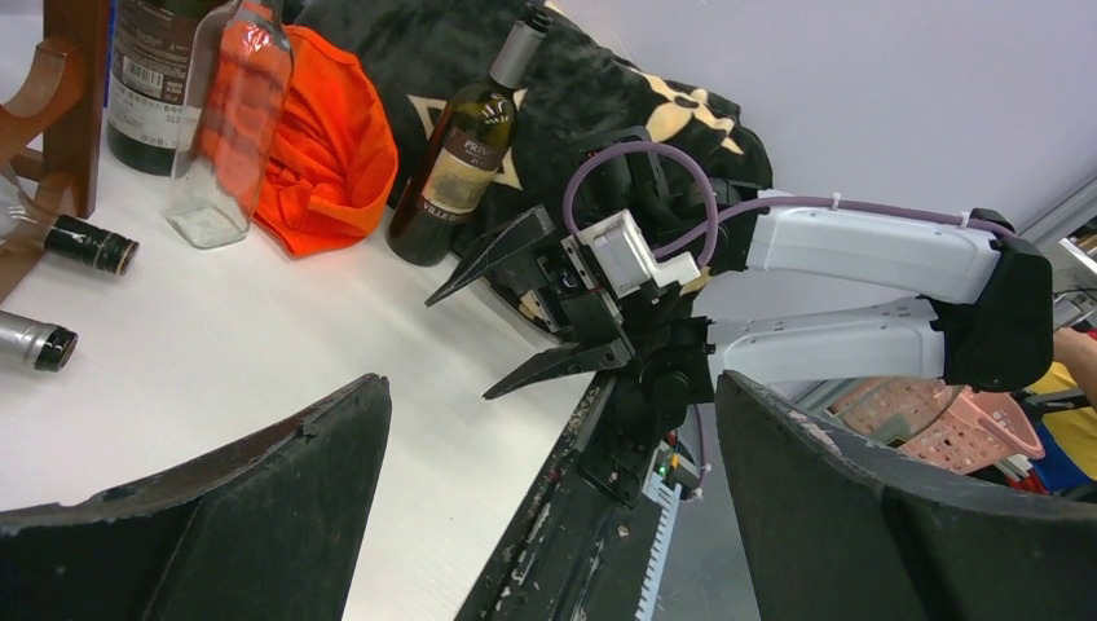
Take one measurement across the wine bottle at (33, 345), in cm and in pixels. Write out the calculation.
Real size ~ 2.7 cm
Endpoints: (28, 366), (39, 322)
Size in the image = sqrt((39 - 28)**2 + (366 - 322)**2) = 45 px
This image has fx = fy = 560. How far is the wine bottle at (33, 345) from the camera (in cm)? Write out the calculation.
Depth = focal length * real size / size in the image = 560 * 2.7 / 45 = 33.6 cm
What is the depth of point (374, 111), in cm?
58.0
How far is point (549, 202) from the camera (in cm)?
61.9
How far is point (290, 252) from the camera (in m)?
0.530
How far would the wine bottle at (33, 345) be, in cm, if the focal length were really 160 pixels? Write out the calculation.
Depth = focal length * real size / size in the image = 160 * 2.7 / 45 = 9.6 cm
